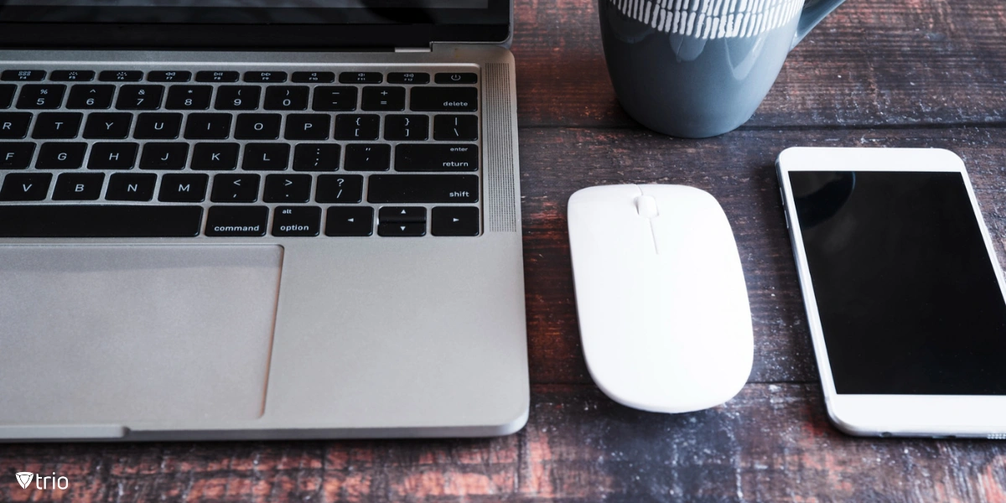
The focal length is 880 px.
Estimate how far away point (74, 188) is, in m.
0.32
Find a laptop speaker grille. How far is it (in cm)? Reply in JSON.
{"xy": [500, 150], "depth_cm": 33.4}
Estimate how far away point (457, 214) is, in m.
0.32
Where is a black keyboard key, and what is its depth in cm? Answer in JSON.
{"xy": [422, 188], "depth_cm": 32.2}
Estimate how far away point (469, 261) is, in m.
0.30
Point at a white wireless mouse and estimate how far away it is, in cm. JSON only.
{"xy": [659, 296], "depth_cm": 28.7}
